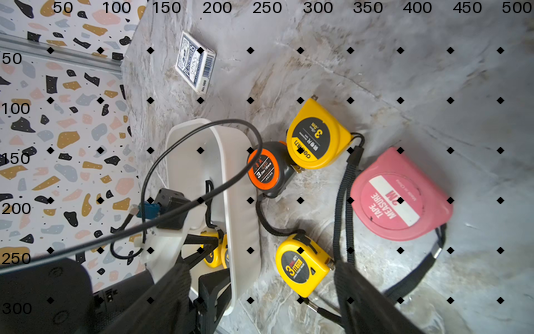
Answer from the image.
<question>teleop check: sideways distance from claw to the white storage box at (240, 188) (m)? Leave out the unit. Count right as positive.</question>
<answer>-0.030</answer>
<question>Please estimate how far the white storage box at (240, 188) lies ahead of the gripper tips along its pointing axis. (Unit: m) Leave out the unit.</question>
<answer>0.132</answer>
